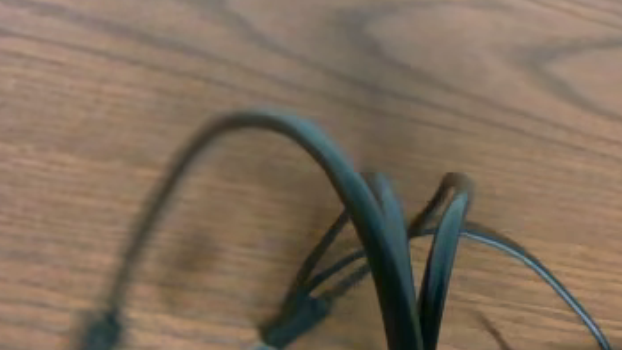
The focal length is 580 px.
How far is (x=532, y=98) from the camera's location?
0.330m

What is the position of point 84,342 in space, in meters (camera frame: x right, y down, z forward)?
(-0.097, 0.074, 0.269)

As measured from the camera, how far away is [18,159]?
0.990 ft

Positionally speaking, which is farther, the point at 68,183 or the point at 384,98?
the point at 384,98

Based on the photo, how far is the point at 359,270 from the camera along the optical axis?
28.6 centimetres

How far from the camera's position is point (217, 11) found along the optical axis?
341mm

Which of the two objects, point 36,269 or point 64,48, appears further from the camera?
point 64,48

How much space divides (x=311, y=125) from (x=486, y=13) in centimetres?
13.6

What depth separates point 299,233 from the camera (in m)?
0.292

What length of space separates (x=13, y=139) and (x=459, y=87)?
0.755ft

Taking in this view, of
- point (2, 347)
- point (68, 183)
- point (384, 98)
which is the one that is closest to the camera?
point (2, 347)

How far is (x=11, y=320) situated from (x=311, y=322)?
5.07 inches

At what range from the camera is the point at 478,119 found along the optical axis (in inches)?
12.70

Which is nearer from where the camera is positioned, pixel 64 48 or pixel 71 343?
pixel 71 343

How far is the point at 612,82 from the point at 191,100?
250 millimetres

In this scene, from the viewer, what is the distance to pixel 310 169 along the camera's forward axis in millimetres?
306

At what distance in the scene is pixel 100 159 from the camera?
0.996ft

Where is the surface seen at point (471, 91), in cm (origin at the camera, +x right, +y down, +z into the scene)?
(9.4, -4.9, 33.0)

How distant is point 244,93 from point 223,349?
0.133 metres

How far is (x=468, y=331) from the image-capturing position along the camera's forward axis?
0.903ft

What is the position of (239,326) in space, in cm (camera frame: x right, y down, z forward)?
(-3.2, 7.0, 27.4)

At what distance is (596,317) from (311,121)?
184 millimetres

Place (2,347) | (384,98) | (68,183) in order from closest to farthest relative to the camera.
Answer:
(2,347)
(68,183)
(384,98)
